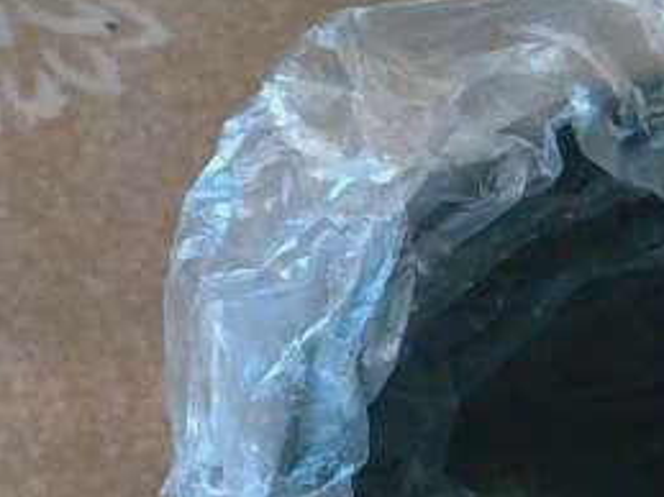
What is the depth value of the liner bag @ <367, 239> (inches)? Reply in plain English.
Looking through the camera, the liner bag @ <367, 239> is about 6.1 in away.
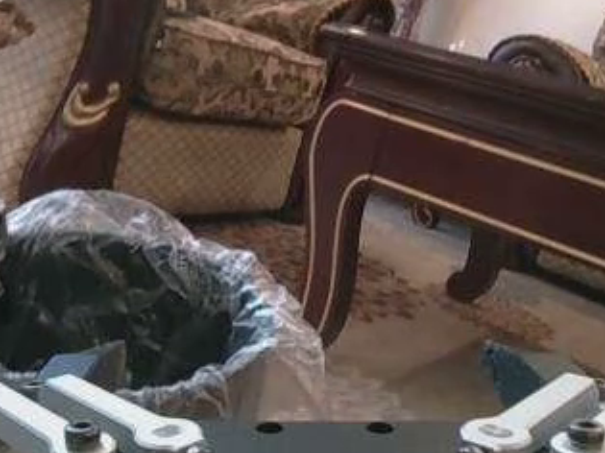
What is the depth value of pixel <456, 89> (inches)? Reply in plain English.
Looking through the camera, pixel <456, 89> is about 39.5 in away.
